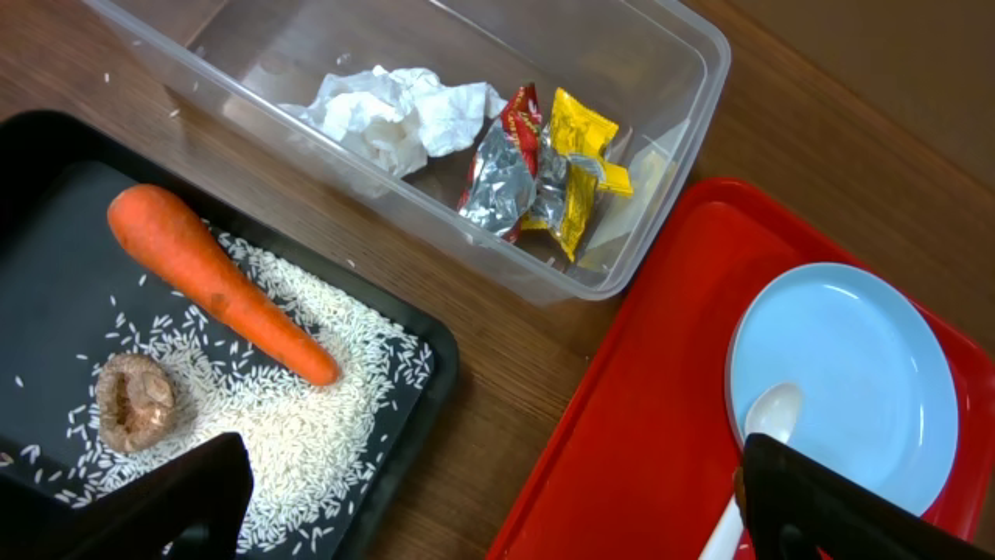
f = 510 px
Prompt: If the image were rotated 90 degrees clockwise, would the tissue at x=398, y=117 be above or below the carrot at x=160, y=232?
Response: below

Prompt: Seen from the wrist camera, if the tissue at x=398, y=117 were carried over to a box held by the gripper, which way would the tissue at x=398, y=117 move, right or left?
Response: right

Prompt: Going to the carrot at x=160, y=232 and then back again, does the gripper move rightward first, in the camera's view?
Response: no

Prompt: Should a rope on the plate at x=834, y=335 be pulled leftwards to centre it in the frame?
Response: yes

